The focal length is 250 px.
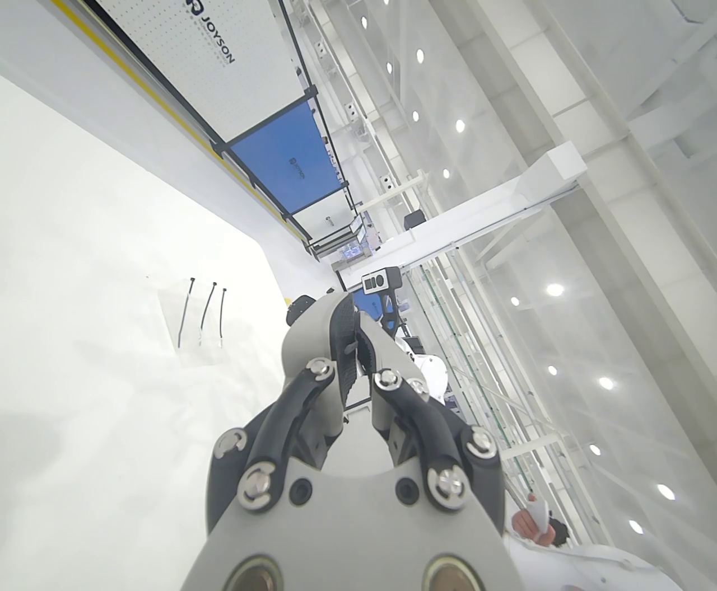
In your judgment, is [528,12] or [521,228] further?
[521,228]

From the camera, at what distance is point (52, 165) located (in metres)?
0.274

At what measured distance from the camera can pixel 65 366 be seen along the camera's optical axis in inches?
8.59

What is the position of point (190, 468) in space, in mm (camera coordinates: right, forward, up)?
(-182, 284, -195)

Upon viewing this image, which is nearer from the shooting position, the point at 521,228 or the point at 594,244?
the point at 594,244

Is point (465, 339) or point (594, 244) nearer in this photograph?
point (594, 244)

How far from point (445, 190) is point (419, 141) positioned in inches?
36.47

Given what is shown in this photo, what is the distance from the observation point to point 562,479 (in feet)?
12.568

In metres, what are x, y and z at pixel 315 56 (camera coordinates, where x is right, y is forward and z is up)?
(-0.522, 3.759, 3.639)

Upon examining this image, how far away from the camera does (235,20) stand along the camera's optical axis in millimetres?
1331

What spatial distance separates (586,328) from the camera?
2854 mm

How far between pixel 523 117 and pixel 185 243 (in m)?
3.535

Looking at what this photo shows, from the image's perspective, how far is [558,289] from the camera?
300.7cm

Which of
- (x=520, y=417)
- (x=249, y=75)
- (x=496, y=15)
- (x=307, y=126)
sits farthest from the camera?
(x=520, y=417)

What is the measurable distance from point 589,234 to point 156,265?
339.6 centimetres

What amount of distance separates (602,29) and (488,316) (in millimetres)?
3352

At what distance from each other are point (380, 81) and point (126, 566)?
5.664 metres

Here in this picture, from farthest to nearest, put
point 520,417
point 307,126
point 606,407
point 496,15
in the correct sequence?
1. point 520,417
2. point 606,407
3. point 496,15
4. point 307,126

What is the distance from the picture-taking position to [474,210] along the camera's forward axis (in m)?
2.671

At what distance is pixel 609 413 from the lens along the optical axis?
2.965 m

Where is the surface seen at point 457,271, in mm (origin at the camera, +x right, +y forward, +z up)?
(1859, 4285, 447)

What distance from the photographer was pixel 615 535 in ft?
11.416

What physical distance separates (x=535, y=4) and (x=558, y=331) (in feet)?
11.286
